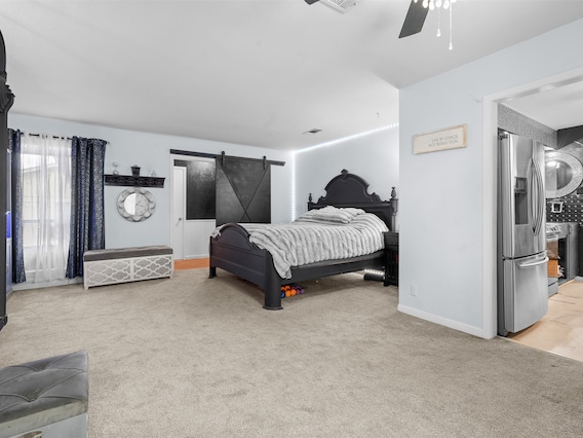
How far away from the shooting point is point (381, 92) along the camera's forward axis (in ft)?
11.4

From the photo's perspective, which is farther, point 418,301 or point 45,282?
point 45,282

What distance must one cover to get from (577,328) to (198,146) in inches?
232

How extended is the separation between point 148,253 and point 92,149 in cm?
183

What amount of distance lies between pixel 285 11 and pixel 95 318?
3.27m

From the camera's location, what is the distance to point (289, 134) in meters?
5.41

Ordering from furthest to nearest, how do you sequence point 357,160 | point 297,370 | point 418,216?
point 357,160, point 418,216, point 297,370

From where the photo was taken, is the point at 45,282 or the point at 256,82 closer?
the point at 256,82

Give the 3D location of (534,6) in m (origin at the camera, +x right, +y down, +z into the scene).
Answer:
(1.58, -1.38, 2.00)

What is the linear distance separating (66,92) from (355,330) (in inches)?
158

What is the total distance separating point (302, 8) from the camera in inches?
79.1

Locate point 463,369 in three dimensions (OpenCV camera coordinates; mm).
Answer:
(1180, 1032, 2097)

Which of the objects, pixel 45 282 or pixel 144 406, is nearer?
pixel 144 406

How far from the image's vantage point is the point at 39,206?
4.27 m

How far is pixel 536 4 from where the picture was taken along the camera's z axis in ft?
6.51

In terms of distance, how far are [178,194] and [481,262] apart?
5870mm

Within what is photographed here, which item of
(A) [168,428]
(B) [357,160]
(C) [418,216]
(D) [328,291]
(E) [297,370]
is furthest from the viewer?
(B) [357,160]

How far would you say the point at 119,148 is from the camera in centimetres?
499

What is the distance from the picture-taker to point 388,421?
5.15 ft

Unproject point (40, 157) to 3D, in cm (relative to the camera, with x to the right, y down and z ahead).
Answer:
(-363, -88, 431)

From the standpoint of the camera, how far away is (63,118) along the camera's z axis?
4.39 metres

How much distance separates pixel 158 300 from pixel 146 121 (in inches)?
107

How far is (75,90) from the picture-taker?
3.35m
